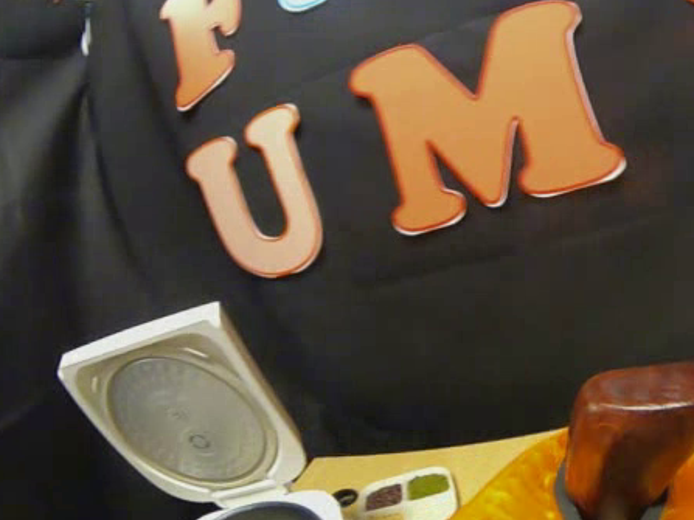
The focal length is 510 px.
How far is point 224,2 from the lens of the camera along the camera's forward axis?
0.880 meters

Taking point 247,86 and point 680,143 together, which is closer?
point 680,143

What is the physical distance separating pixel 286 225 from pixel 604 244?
0.556 meters

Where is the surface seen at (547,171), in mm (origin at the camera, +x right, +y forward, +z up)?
(289, 672, 147)

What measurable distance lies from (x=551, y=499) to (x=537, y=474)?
0.041 feet

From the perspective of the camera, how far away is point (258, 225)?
95.3 centimetres

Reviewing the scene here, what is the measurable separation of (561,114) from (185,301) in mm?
912

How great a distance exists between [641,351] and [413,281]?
39.5 cm

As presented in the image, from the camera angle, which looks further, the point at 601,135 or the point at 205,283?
the point at 205,283

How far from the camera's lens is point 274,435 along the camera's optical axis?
52.5 centimetres

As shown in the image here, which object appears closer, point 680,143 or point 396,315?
point 680,143

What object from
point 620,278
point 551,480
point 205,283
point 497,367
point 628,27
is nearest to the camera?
point 551,480

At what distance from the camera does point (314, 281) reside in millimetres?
925

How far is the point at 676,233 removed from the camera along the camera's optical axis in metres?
0.602

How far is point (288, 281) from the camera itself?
0.957m

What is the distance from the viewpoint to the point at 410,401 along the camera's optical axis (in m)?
0.914

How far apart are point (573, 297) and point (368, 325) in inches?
14.44

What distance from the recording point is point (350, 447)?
3.459ft

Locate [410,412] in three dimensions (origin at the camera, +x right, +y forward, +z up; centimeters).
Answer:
(9.8, 92.5, -32.7)

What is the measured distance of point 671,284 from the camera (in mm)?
627

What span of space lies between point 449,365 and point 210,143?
650 mm

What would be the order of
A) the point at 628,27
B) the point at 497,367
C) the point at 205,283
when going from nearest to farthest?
the point at 628,27 → the point at 497,367 → the point at 205,283

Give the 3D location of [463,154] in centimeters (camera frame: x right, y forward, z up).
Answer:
(17.2, 72.4, 18.0)
